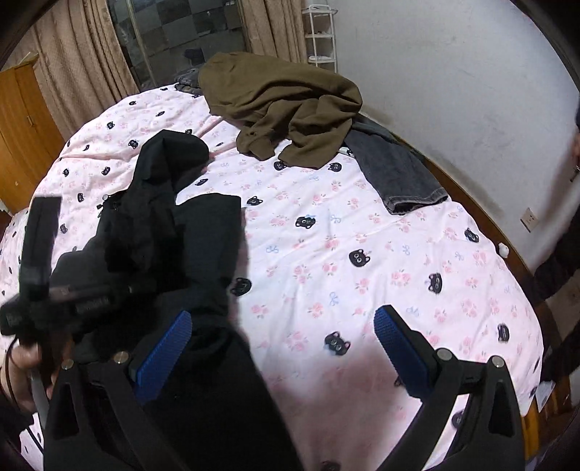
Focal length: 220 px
The spot at (395, 415) or the olive garment at (286, 105): which one is farther away from the camera? Reply in plain English. Answer: Comparing how far the spot at (395, 415) and the olive garment at (286, 105) are from the camera, the farther is the olive garment at (286, 105).
Judging from the image, how far is the olive garment at (286, 105) from the jacket at (206, 232)? A rough figure will do. Reply in plain English. Answer: The olive garment at (286, 105) and the jacket at (206, 232) sit about 14 inches from each other.
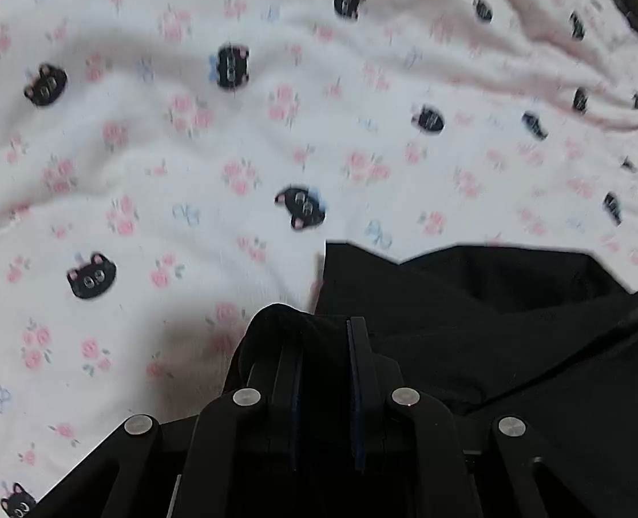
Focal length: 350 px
The spot at (346, 10) or the spot at (141, 59): which one is farther away from the camera? Reply in plain English. Answer: Comparing how far the spot at (346, 10) and the spot at (141, 59) are from the camera, the farther is the spot at (346, 10).
Judging from the image, how far is the spot at (360, 414) from the pink bedsheet at (204, 111)? A rough figure will do. Reply in plain English. Answer: The spot at (360, 414) and the pink bedsheet at (204, 111) sit about 8 inches from each other.
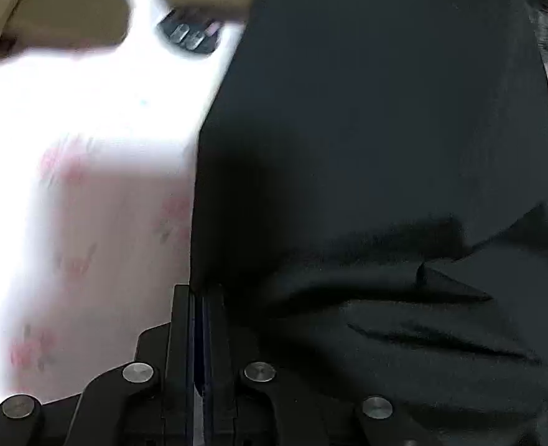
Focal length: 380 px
Judging from the image, how far is the pink printed bedsheet at (66, 184) from the black garment at (377, 153)? A rough figure will do. Reply in plain English. Answer: The pink printed bedsheet at (66, 184) and the black garment at (377, 153) sit about 5 inches from each other.
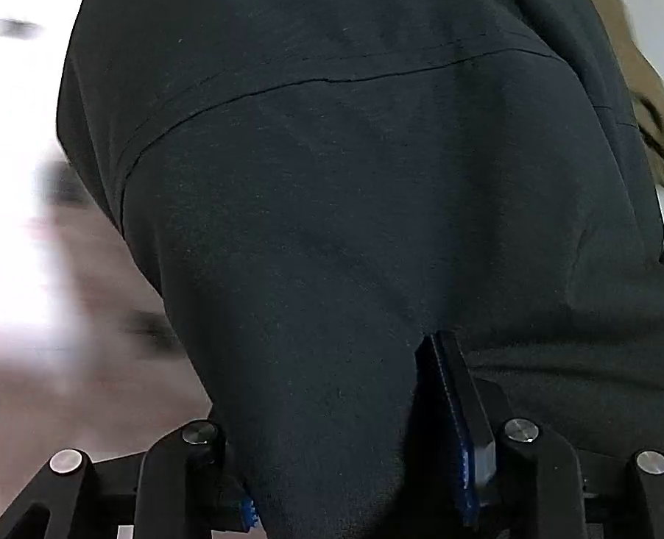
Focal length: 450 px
Judging from the image, how far is the spot at (626, 26) from the spot at (1, 440)? A rough figure will do. Reply in plain English. Answer: The spot at (626, 26) and the spot at (1, 440) sit about 41 inches from each other.
